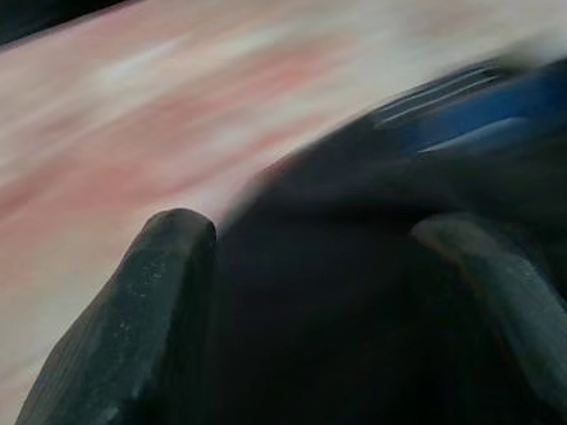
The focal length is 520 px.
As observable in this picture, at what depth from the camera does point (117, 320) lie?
6.4cm

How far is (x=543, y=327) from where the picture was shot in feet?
0.213

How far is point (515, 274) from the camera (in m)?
0.071

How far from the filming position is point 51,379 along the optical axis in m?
0.059

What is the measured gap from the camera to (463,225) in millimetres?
81

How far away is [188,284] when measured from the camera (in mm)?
71

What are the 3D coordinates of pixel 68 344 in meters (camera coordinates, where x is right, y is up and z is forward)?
(-0.025, -0.016, 0.061)

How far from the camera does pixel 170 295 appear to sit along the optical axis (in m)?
0.068

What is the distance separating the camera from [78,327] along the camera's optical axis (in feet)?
0.208

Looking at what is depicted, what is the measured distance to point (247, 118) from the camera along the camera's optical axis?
27.8 cm

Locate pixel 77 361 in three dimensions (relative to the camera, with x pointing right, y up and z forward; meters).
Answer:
(-0.023, -0.017, 0.059)

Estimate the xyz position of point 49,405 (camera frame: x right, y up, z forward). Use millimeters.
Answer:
(-26, -21, 57)
